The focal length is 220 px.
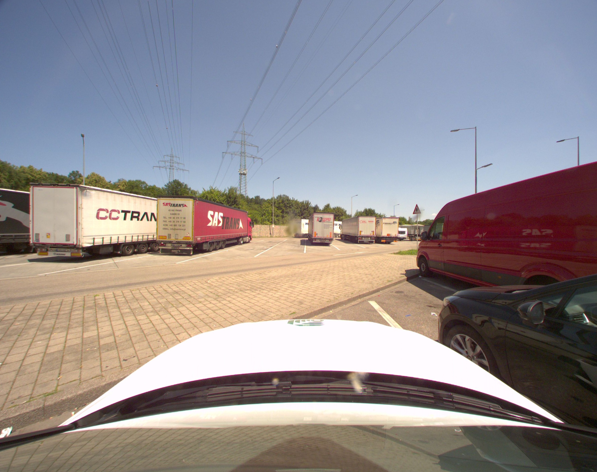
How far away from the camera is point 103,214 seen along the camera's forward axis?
1276cm

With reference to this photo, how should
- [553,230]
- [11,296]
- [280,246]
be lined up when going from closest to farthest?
[553,230], [11,296], [280,246]

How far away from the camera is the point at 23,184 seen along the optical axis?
73.4 meters

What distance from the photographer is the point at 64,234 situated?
11.5 metres

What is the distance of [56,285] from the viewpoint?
22.5 ft

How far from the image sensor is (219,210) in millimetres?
19333

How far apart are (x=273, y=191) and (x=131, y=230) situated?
3492 cm

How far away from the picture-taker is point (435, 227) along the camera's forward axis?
7388 mm

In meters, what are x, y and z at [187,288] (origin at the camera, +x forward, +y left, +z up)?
(5.81, 3.00, -1.37)

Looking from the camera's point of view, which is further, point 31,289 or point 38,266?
point 38,266

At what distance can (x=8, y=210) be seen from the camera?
13.4 metres

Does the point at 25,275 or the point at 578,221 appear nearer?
the point at 578,221

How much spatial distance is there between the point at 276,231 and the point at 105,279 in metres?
42.0

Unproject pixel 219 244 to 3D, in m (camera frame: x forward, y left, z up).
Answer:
(19.73, 7.35, -0.89)

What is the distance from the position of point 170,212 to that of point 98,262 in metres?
4.67

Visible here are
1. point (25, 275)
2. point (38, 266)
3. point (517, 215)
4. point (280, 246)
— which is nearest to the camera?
point (517, 215)

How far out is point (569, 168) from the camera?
3.43 metres

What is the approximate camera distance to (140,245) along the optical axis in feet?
51.5

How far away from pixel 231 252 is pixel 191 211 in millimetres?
4565

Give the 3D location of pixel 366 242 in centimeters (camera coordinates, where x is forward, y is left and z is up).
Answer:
(3209, -919, -107)

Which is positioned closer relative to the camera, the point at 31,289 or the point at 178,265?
the point at 31,289

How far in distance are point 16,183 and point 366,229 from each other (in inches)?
4330

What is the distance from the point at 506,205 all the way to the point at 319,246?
69.7 ft
